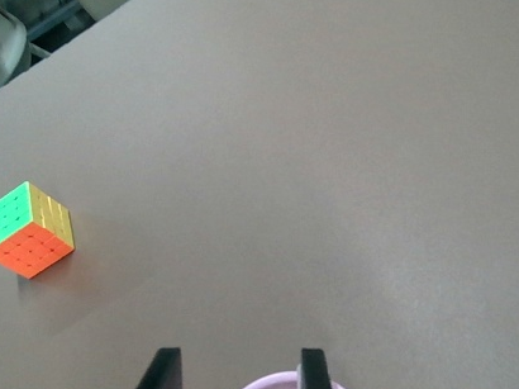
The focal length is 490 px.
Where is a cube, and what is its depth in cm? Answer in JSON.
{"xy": [27, 233], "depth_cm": 45.9}
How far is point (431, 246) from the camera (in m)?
0.351
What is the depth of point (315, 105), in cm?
46.9
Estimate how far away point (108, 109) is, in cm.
60.4
